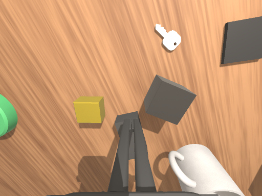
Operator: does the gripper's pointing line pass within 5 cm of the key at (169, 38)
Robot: No
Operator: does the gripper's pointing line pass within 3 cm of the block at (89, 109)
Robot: No
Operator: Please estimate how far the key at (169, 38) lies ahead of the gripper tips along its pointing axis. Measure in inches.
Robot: 2.2 in
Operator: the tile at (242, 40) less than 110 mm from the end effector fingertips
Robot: No
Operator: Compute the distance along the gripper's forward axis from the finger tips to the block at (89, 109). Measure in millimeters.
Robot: 19 mm
